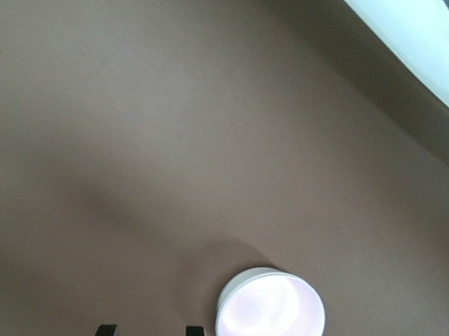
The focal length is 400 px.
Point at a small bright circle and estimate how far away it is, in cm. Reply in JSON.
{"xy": [271, 314], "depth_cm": 46.2}
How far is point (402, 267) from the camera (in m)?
0.48
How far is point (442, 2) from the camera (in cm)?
41.6
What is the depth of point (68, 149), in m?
0.41
